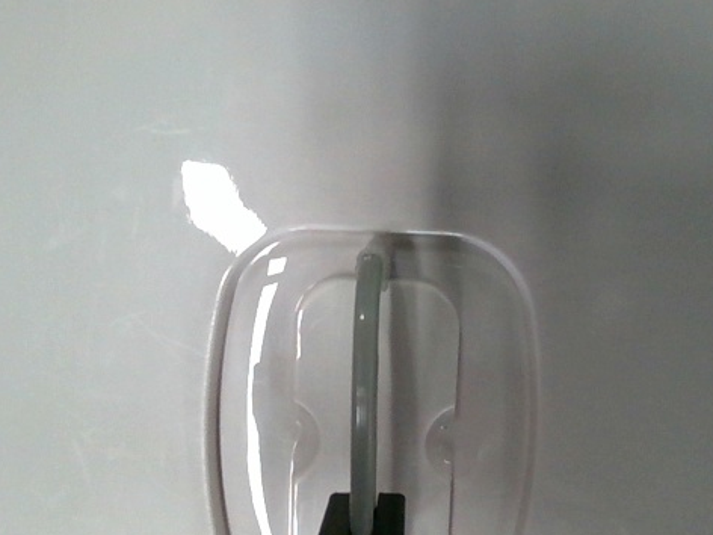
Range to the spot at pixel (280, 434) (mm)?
218
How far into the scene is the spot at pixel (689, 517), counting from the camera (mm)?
203
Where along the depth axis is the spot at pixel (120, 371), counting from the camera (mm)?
229
